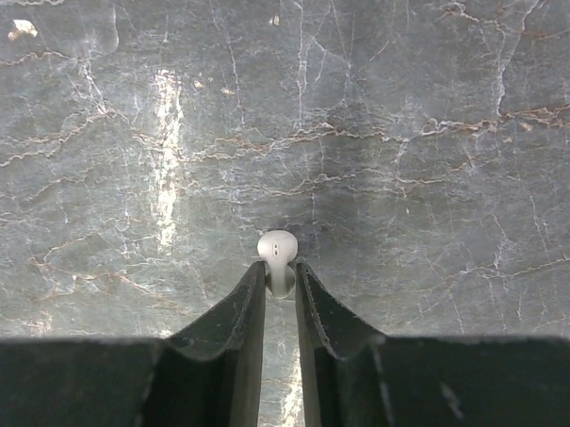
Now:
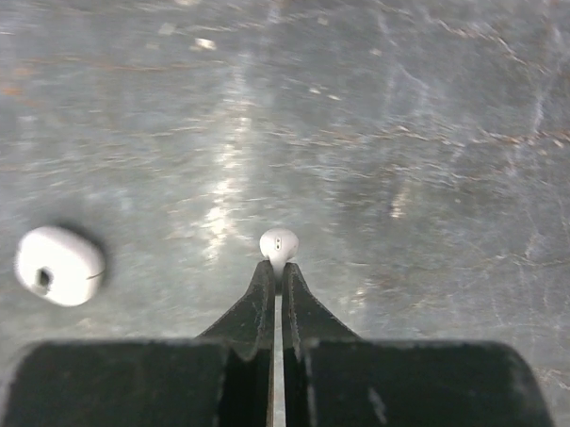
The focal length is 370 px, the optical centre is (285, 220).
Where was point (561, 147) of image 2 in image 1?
[530, 131]
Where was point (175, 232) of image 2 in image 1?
[52, 289]
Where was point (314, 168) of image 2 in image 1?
[217, 189]
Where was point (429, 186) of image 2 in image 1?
[370, 197]
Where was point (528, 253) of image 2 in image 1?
[497, 263]
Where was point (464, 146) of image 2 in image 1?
[409, 141]
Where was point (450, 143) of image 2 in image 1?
[391, 139]
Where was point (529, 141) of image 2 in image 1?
[491, 127]
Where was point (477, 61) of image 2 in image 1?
[415, 23]
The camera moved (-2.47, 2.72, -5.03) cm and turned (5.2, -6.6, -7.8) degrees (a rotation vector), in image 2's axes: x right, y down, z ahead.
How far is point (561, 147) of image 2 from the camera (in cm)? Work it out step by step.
Same point in image 1: (530, 131)
Lens distortion: small
With the camera's turn undone = (530, 131) rotated by (-5.2, 6.6, 7.8) degrees = (601, 199)
Parallax in y = 199 - 147 = 52 px
Pixels from centre = 199 - 220 = -21 px
Depth = (focal length · move down - pixels from centre · move ahead) / parallax = (370 · 2.72 - (-21) · (-5.03)) / 52 = (1006.4 - 105.63) / 52 = 900.77 / 52 = 17.3 cm
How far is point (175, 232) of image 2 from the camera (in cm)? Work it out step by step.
Same point in image 1: (52, 289)
Lens distortion: small
With the camera's turn undone = (52, 289) rotated by (-5.2, 6.6, 7.8) degrees = (96, 291)
Parallax in x = 96 - 175 = -79 px
Pixels from centre = 96 - 285 = -189 px
Depth = (focal length · move right - pixels from centre · move ahead) / parallax = (370 · (-2.47) - (-189) · (-5.03)) / (-79) = (-913.9 - 950.67) / (-79) = -1864.57 / (-79) = 23.6 cm
